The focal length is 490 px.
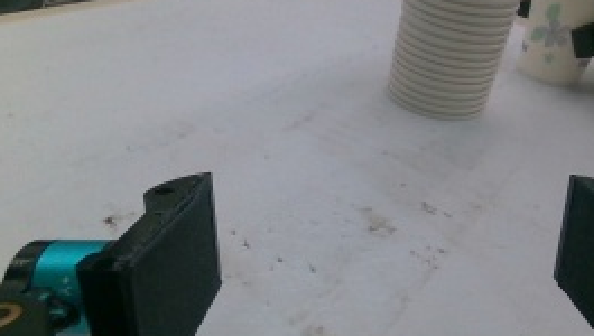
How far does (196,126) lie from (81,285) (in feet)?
0.726

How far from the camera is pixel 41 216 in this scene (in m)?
0.214

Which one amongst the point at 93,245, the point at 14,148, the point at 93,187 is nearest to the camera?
the point at 93,245

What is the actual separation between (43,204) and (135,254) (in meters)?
0.171

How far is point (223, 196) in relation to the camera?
234mm

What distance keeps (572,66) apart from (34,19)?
422 millimetres

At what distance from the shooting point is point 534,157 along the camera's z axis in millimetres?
289

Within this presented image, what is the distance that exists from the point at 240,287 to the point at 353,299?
0.043m

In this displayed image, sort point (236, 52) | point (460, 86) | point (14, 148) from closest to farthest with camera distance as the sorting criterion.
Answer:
1. point (14, 148)
2. point (460, 86)
3. point (236, 52)

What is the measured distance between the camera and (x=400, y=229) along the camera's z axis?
0.731 feet

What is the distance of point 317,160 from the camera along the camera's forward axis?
0.872ft

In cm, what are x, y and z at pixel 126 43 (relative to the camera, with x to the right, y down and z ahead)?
(-12.4, -9.1, 37.8)

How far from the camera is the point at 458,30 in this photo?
11.35 inches

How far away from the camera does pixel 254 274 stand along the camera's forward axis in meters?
0.193

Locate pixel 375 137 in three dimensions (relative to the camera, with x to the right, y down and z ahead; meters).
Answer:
(0.048, -0.018, 0.291)

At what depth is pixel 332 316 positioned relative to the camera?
178mm

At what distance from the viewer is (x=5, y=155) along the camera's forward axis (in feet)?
0.814

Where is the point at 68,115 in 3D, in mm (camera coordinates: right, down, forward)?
(-125, -29, 285)

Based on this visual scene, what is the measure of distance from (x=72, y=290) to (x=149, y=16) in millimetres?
392

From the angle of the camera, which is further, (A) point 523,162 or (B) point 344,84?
(B) point 344,84

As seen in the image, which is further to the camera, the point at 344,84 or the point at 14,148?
the point at 344,84

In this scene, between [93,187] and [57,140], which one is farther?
[57,140]

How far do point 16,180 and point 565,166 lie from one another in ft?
0.966
